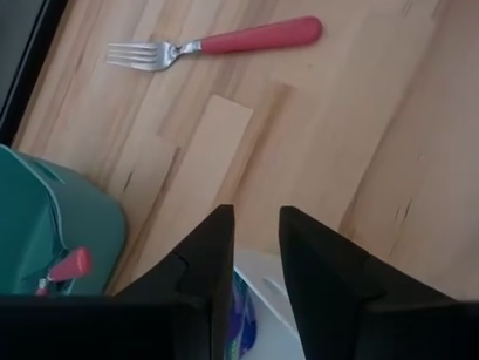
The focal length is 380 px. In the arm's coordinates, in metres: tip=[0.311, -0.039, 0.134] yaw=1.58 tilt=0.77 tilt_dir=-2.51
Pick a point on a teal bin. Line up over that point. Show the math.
Teal bin: pixel (8, 228)
Spot straight below the gripper: (359, 243)
Gap right in the picture ≈ -0.332 m
Gap up in the picture ≈ 0.019 m
Picture right, in the arm's axes = (cos(yaw), sin(yaw)) = (cos(1.58), sin(1.58)) = (-0.009, 1.000)
Picture up, in the arm's axes = (-sin(yaw), cos(yaw)) = (-1.000, -0.009)
Move = gap right · picture right + gap up · picture up = -0.332 · (-0.009, 1.000) + 0.019 · (-1.000, -0.009) = (-0.016, -0.332) m
New position = tip + move = (0.311, -0.039) + (-0.016, -0.332) = (0.295, -0.371) m
Distance to move = √((-0.016)² + (-0.332)²) = 0.332 m
Already lined up (within 0.02 m)? 0.332 ≥ 0.02, so no
